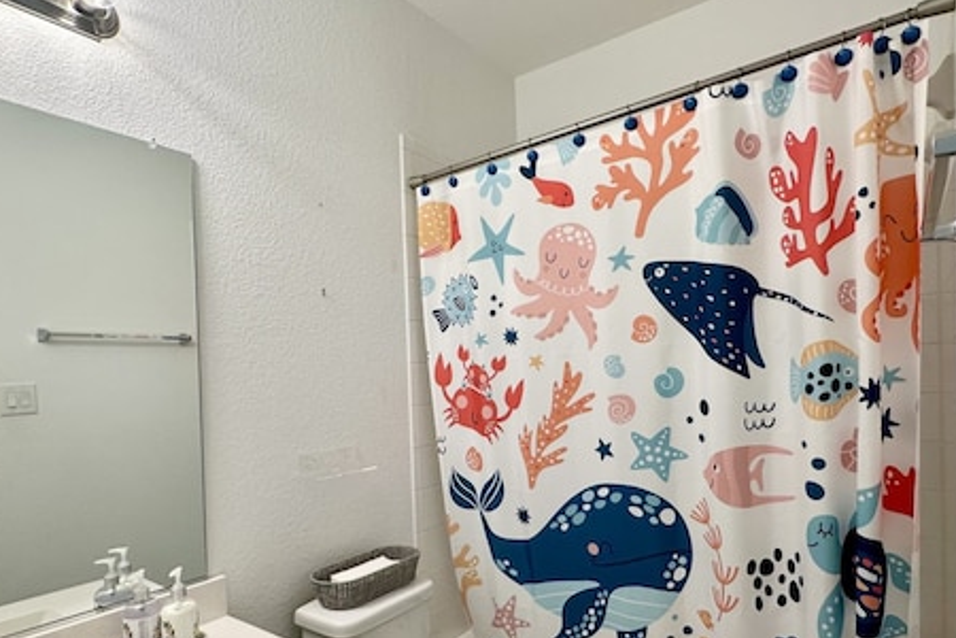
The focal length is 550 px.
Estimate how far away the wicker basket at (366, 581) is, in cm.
151.9
